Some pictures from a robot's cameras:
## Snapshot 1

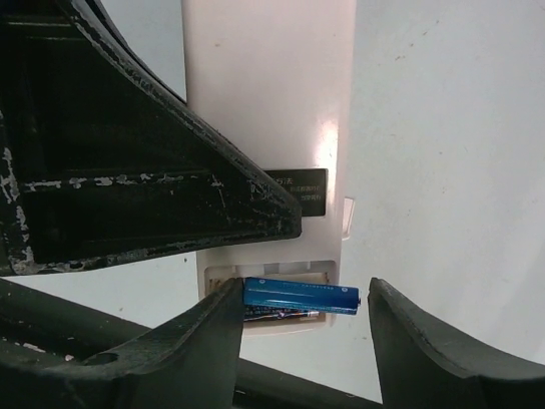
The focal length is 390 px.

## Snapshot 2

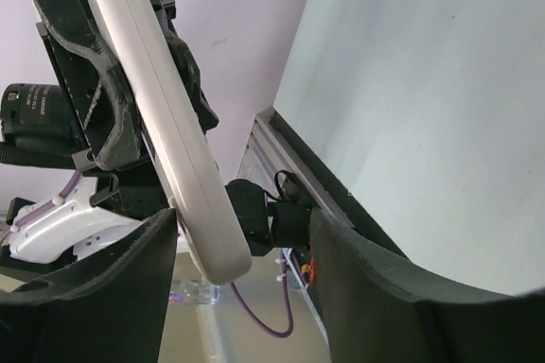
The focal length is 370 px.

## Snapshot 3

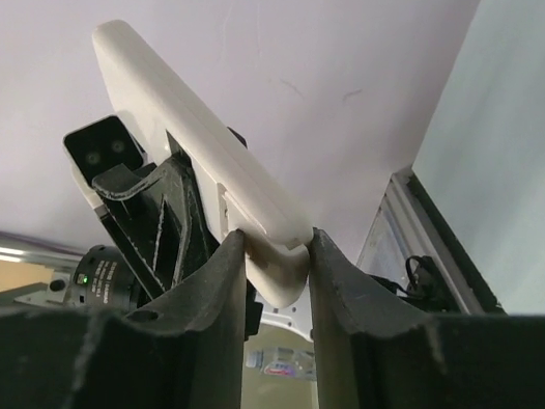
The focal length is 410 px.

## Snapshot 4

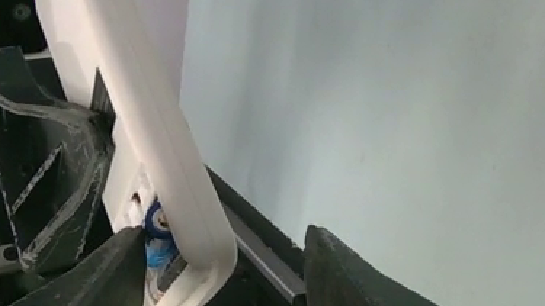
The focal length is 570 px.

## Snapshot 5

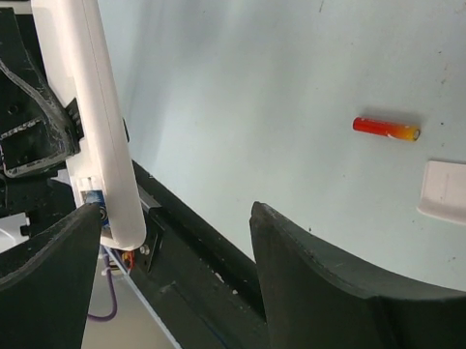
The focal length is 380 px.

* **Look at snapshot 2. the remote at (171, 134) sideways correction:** 23 millimeters to the left.
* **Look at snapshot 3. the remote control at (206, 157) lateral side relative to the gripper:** Left.
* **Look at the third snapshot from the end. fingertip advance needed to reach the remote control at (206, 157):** 15 millimeters.
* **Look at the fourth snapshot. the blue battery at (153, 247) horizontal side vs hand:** Left.
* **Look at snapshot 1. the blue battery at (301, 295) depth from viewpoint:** 146 millimeters.
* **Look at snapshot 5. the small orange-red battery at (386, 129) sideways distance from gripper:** 145 millimeters to the right.
